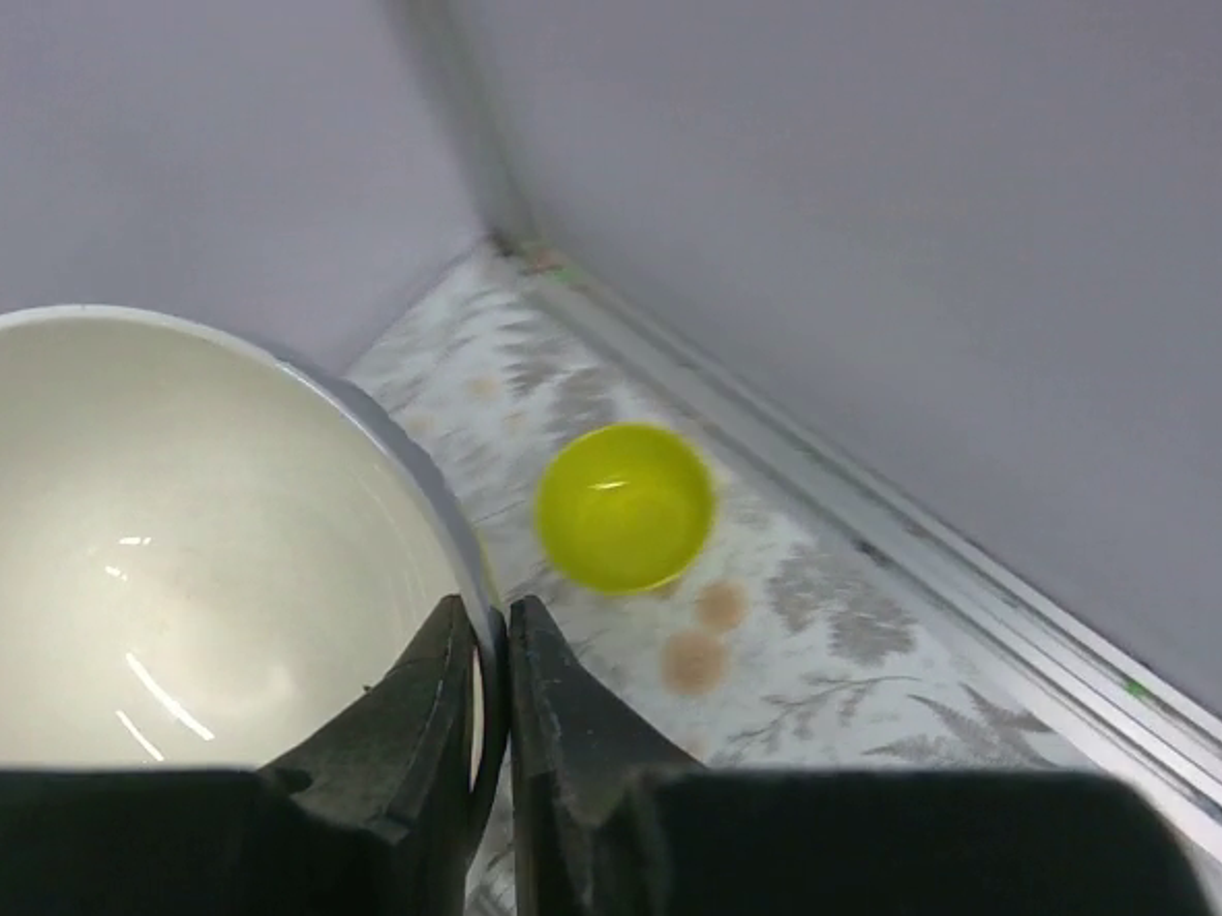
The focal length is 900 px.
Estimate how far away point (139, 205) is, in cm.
52.7
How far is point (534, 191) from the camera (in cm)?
66.1
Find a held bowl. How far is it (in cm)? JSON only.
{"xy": [108, 559], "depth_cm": 17.6}
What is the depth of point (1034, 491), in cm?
46.9
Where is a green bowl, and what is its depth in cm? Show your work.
Location: (625, 505)
Opposite edges: (534, 508), (716, 508)
Apparent size = 716 - 534 = 182 px
Actual size ~ 11.4 cm
Depth = focal length * actual size / apparent size = 900 * 11.4 / 182 = 56.4 cm
